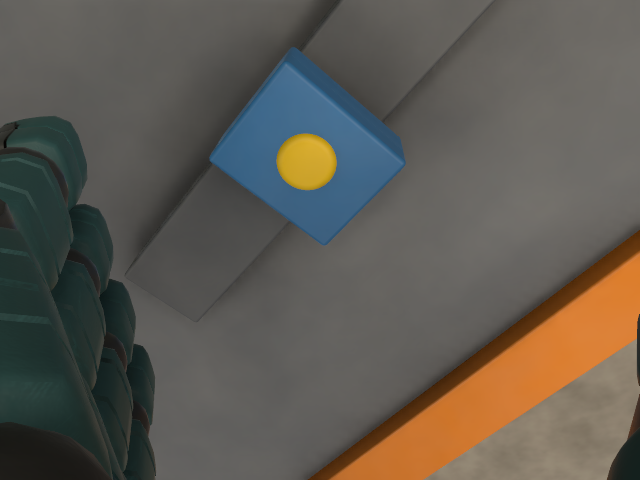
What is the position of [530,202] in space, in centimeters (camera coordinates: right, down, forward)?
(11.5, -2.0, 29.8)

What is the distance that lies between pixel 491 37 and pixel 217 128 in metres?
0.143

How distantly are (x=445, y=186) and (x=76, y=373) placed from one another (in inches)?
9.96

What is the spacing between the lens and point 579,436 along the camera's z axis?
63.48 inches

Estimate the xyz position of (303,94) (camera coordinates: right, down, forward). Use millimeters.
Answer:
(-6, -53, 197)

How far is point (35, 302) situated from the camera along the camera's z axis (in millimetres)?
71

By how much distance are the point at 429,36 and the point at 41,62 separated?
0.627 feet

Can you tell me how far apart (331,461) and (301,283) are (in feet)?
0.530

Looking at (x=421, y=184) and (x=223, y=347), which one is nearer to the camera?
(x=421, y=184)

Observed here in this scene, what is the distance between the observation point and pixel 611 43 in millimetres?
256

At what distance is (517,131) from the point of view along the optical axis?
0.279 metres

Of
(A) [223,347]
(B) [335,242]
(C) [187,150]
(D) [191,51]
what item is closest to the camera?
(D) [191,51]

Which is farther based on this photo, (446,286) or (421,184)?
(446,286)

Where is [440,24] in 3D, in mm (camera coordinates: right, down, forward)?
(51, -92, 233)

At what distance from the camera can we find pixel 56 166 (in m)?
0.138

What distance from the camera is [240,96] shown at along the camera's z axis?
0.278 metres

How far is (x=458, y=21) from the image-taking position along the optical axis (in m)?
0.232

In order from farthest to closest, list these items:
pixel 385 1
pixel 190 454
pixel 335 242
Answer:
1. pixel 190 454
2. pixel 335 242
3. pixel 385 1

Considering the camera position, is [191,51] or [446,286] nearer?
[191,51]

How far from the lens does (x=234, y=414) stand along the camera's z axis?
39.1cm

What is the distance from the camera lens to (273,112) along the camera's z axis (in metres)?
0.201

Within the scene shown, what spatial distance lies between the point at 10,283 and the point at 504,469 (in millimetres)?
1879

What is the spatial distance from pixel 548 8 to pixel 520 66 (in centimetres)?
2.7
